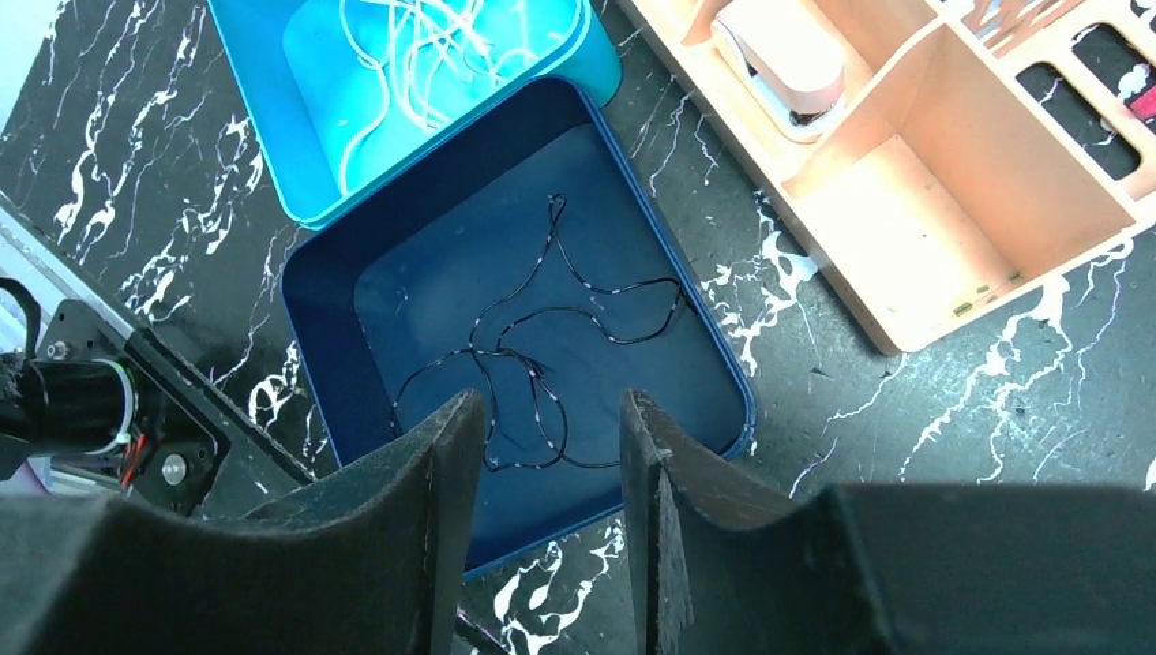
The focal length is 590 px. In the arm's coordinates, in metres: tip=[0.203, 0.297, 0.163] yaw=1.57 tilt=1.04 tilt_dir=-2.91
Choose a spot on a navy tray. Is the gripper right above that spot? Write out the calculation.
Navy tray: pixel (427, 253)
Going straight down, the gripper lands at: (670, 405)
Gap right in the picture ≈ -0.136 m
Gap up in the picture ≈ 0.087 m
Picture right, in the arm's axes = (cos(yaw), sin(yaw)) = (cos(1.57), sin(1.57)) = (0.001, 1.000)
Picture up, in the arm's axes = (-sin(yaw), cos(yaw)) = (-1.000, 0.001)
Move = gap right × picture right + gap up × picture up = -0.136 × (0.001, 1.000) + 0.087 × (-1.000, 0.001) = (-0.087, -0.136) m
Target = tip + move = (0.203, 0.297) + (-0.087, -0.136) = (0.116, 0.161) m
Distance to move = √((-0.087)² + (-0.136)²) = 0.161 m
Lined up (within 0.02 m)? 0.161 ≥ 0.02, so no
